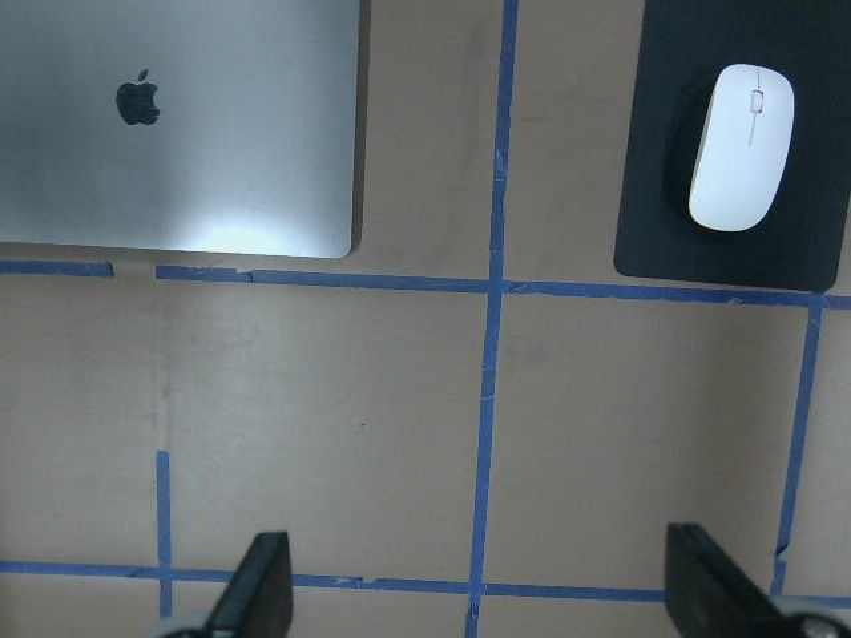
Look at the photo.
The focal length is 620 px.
In which lateral direction, left or right, does the silver-grey notebook at (173, 125) sit relative to the gripper? Tell me briefly. -> The silver-grey notebook at (173, 125)? left.
How do I reposition the tool tip sideways and up or down so it's aimed at the white mouse at (746, 138)? A rough figure will do. Reply in plain English. -> 0.20 m to the right and 0.15 m up to line up with the white mouse at (746, 138).
Using the camera on my hand, how far up or down is the silver-grey notebook at (173, 125) from where I point? A rough figure will do. Answer in a sentence. -> Offset is 0.16 m up.
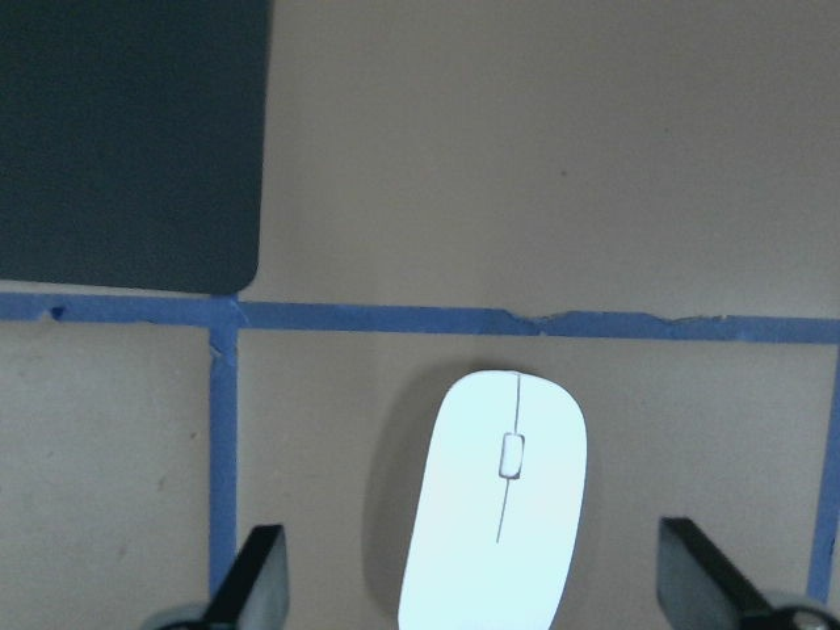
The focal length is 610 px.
In which lateral direction, left or right, does the mouse at (500, 504) sit relative to the gripper? Tell me briefly. -> The mouse at (500, 504)? right.
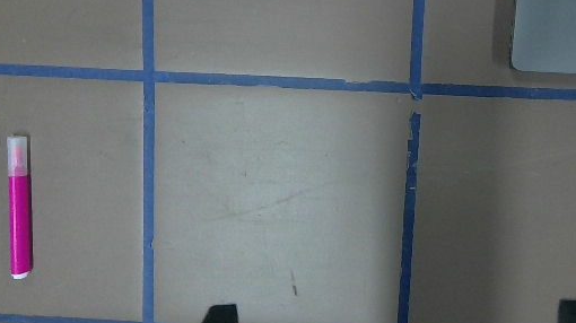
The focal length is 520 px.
In which lateral direction, left or right, does the magenta pen at (18, 179) sit relative to the gripper? Tell me briefly. -> The magenta pen at (18, 179)? left.
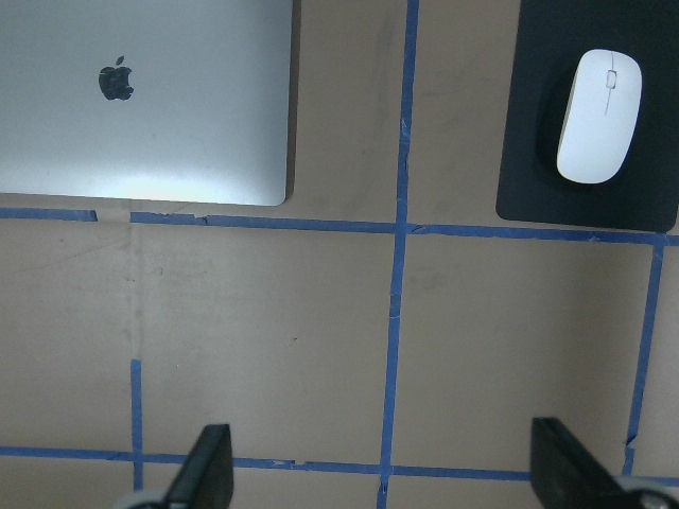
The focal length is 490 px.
In which lateral direction, left or right, does the white mouse at (599, 121) sit relative to the gripper? Tell me briefly. -> The white mouse at (599, 121)? right.
